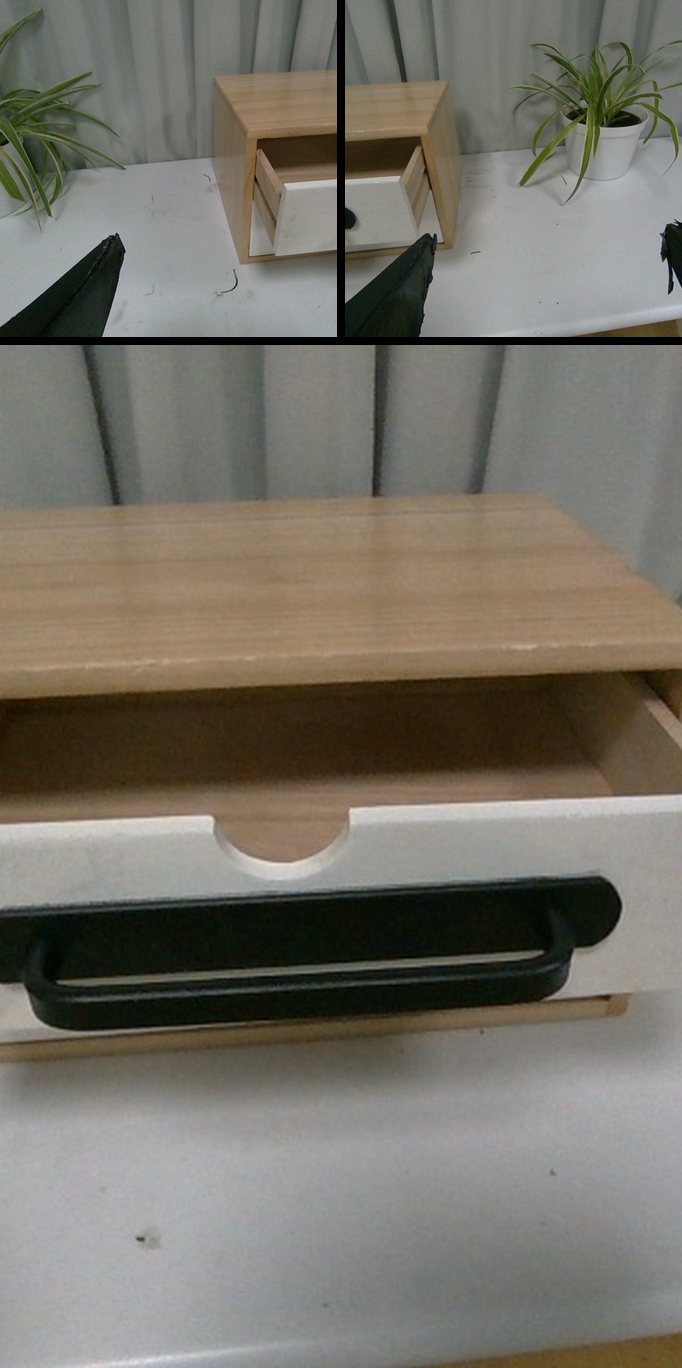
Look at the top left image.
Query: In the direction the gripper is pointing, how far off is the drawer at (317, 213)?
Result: Around 0.114m to go.
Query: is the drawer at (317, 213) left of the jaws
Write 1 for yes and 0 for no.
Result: 0
